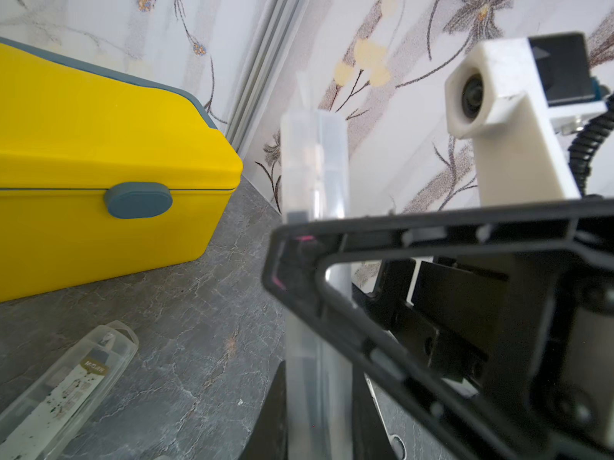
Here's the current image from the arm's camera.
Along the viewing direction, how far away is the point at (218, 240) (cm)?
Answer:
I'd say 39.8cm.
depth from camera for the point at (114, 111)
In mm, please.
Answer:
It's roughly 227mm from the lens.
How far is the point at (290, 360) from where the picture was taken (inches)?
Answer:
Close to 3.2in.
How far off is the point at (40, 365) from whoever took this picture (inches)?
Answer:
It's 8.5in away.
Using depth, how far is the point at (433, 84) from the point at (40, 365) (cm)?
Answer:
Straight line: 55.5cm.
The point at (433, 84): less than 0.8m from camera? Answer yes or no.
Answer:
Yes
